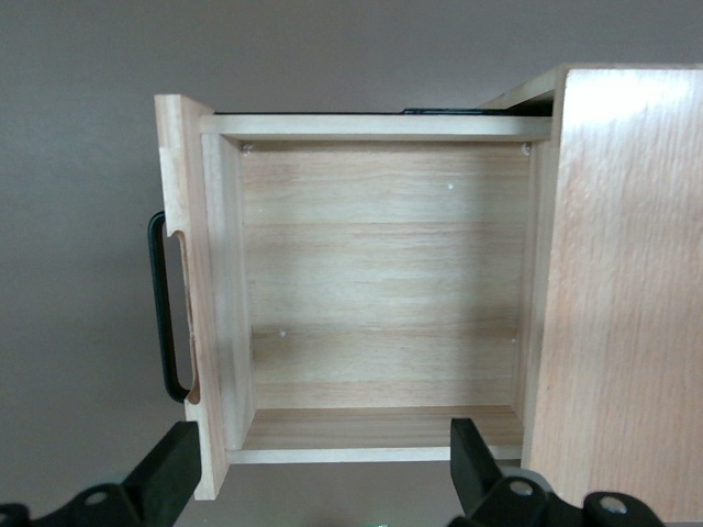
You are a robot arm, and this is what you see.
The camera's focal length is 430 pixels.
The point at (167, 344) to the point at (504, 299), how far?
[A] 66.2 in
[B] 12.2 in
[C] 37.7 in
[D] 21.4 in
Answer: B
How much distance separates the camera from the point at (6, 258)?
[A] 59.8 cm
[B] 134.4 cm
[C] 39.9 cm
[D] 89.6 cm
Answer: A
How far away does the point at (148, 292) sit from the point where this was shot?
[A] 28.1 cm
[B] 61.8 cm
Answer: B
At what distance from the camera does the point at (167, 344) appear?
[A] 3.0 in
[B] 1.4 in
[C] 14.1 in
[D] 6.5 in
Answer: C
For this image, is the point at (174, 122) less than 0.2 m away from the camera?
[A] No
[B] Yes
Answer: A
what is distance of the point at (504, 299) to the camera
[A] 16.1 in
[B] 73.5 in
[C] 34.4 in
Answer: A
